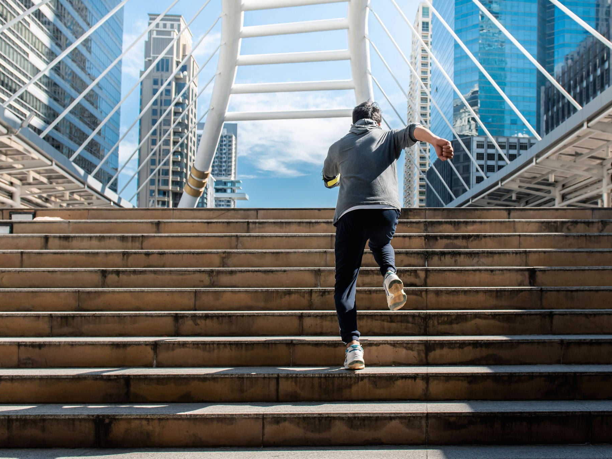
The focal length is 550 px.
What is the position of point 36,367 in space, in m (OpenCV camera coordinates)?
(-1.84, 0.94, 3.77)

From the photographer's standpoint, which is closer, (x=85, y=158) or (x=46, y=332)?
(x=46, y=332)

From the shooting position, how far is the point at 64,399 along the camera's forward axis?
11.3 ft

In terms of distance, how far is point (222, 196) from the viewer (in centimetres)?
6561

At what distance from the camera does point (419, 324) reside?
158 inches

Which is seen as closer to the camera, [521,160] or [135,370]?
[135,370]

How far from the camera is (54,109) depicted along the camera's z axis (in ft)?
219

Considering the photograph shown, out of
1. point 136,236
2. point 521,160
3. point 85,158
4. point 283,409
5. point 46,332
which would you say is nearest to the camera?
point 283,409

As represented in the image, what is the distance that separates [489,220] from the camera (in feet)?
19.3

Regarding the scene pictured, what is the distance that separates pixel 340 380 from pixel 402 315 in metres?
0.85

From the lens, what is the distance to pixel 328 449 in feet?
10.0

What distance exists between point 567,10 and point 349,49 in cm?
736

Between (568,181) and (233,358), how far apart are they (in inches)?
788

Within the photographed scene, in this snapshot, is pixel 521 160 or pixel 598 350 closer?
pixel 598 350

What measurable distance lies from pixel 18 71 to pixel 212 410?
213 feet

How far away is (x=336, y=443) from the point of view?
122 inches

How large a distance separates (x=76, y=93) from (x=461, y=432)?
77.5 metres

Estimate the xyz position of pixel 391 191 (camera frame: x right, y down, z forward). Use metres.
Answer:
(0.56, -0.25, 3.60)

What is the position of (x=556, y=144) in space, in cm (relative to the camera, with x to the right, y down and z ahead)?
(664, -225, 1467)

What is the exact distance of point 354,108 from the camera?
3.97 metres

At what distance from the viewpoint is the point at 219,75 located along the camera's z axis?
17885 mm

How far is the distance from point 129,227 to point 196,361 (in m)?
2.91

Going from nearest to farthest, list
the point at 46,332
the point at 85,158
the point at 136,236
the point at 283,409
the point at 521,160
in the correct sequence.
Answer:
1. the point at 283,409
2. the point at 46,332
3. the point at 136,236
4. the point at 521,160
5. the point at 85,158
